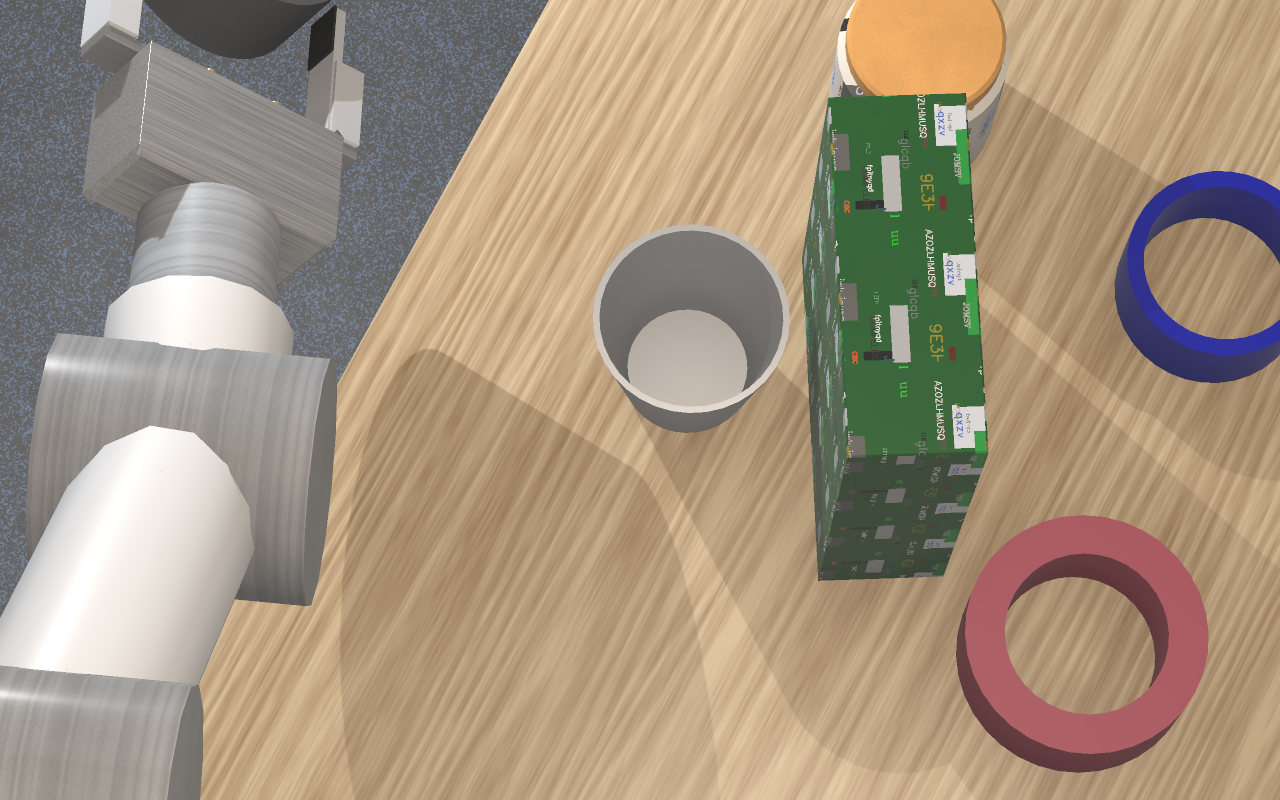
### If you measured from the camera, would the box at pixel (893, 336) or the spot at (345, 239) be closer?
The box at pixel (893, 336)

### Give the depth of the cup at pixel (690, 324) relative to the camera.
6.4 ft

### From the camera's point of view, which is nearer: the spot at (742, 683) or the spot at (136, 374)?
The spot at (136, 374)

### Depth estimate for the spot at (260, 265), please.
5.5 ft

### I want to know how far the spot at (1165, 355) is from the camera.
6.3 ft

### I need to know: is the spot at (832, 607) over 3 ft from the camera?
Yep

